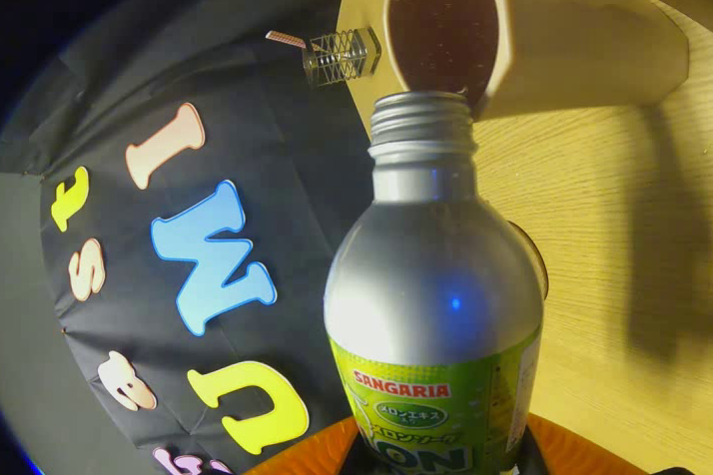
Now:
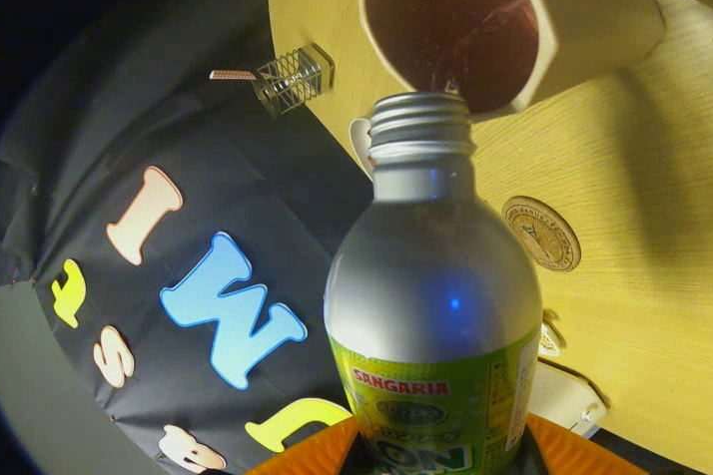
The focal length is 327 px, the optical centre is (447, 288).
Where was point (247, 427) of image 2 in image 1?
[189, 374]
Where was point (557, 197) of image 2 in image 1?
[539, 230]
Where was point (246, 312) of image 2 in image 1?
[225, 262]
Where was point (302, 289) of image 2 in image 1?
[285, 256]
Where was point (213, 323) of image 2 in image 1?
[190, 264]
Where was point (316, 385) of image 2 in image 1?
[268, 351]
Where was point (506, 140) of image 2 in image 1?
[507, 162]
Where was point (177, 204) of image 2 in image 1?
[198, 143]
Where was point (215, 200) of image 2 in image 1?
[233, 148]
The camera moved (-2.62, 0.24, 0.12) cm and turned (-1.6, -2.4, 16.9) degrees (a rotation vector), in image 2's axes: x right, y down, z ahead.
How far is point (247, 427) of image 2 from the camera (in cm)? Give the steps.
In image 1: (189, 374)
Lens distortion: too large to triangulate
Estimated depth ≈ 66.5 cm
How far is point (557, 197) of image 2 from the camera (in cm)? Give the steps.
In image 1: (539, 230)
Lens distortion: too large to triangulate
Estimated depth ≈ 25.1 cm
